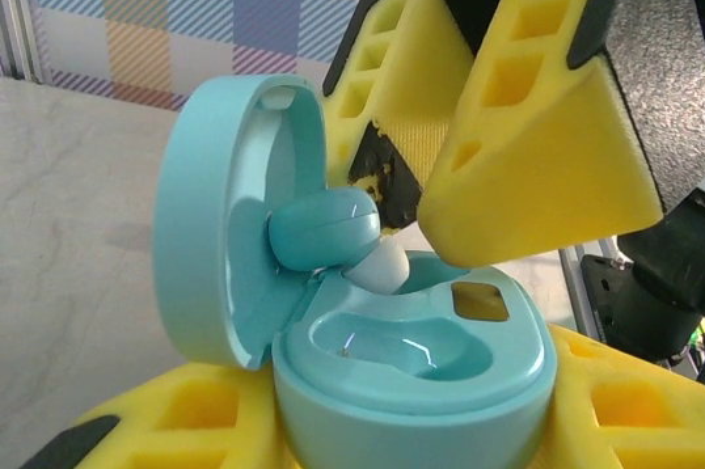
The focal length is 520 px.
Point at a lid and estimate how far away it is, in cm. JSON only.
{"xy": [243, 129], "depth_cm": 5.6}
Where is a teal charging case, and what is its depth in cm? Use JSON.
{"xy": [423, 381], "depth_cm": 5.8}
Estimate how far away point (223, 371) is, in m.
0.067
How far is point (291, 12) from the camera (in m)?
0.655
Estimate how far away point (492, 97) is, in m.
0.088
